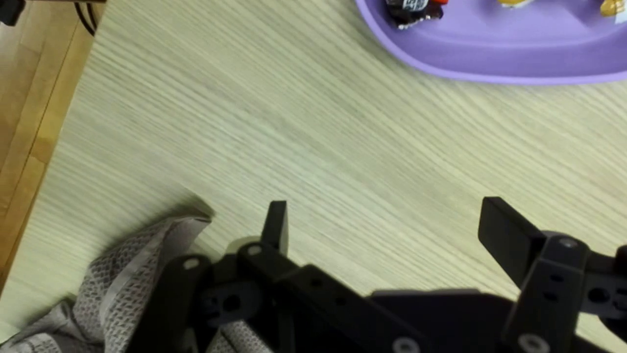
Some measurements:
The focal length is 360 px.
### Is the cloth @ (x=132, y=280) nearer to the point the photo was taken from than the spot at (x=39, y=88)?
yes

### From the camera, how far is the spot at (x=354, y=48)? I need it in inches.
8.1 in

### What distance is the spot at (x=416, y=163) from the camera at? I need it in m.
0.232 m

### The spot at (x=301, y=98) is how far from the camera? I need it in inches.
8.7 in

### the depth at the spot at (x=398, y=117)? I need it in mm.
221 mm

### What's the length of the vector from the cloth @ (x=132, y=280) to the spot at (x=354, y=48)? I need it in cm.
19.7 cm

